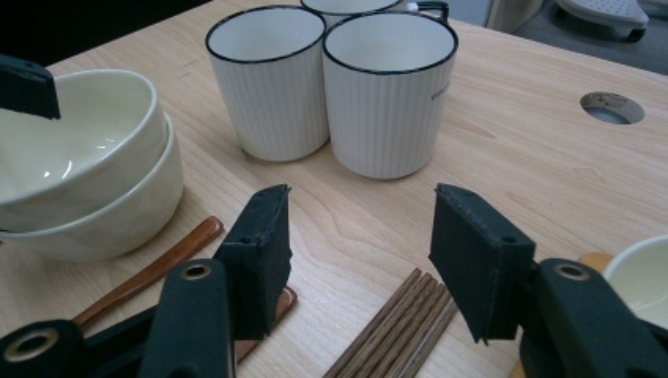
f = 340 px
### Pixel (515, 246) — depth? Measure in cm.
7.0

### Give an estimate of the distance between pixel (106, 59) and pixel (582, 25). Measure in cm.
195.0

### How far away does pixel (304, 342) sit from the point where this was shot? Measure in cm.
19.2

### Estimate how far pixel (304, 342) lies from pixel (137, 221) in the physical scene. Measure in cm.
12.4

